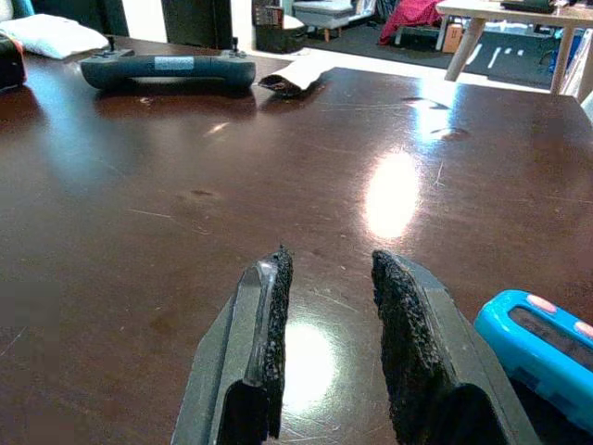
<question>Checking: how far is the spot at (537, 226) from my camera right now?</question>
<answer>272 mm</answer>
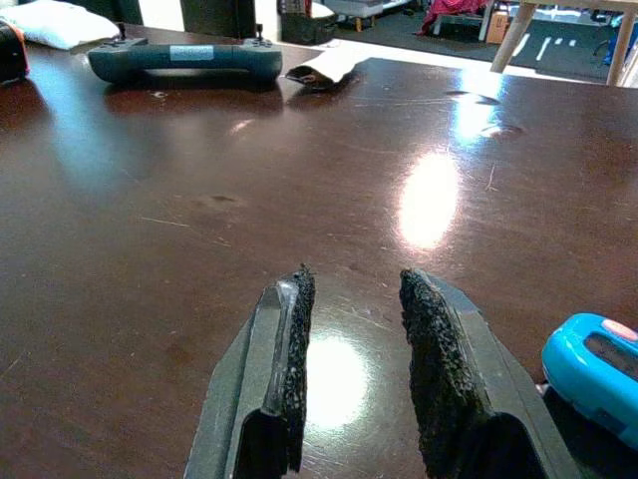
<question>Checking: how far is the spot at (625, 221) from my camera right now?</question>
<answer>271 mm</answer>
